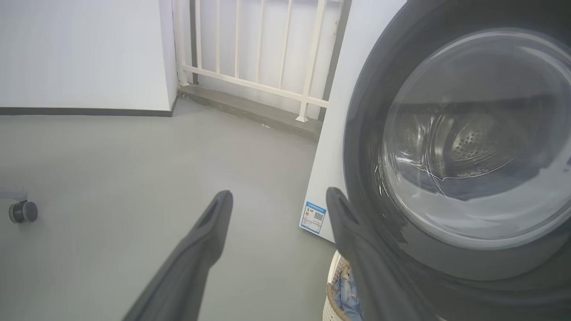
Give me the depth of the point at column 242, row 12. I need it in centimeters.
Approx. 140.3 cm

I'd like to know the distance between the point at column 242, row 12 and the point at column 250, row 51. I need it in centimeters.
Approx. 23.1 cm

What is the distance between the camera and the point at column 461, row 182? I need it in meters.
Approx. 0.505 m

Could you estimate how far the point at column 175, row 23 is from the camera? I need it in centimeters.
Approx. 164.4 cm

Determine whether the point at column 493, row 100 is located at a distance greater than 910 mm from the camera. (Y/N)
N

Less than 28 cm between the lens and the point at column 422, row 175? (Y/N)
N

